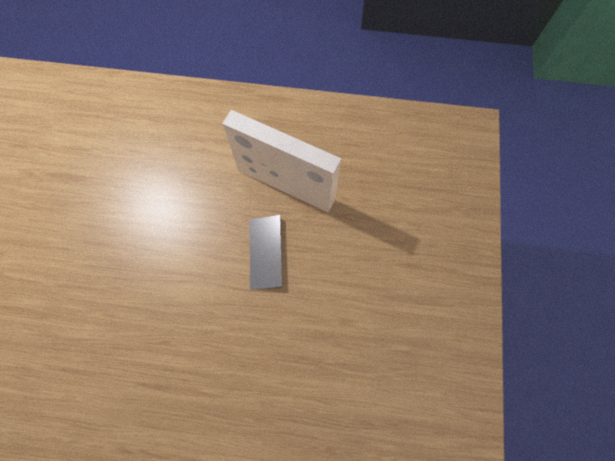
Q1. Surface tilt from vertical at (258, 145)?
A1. approx. 0 degrees

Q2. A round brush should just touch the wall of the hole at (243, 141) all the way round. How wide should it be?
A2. approx. 0.035 meters

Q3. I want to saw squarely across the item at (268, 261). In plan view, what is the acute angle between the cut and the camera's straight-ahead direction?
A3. approx. 87 degrees

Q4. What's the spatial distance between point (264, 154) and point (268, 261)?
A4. approx. 0.195 meters

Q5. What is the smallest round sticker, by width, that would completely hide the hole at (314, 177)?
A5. approx. 0.033 meters

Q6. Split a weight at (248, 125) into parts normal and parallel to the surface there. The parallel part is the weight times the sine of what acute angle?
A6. approx. 0 degrees

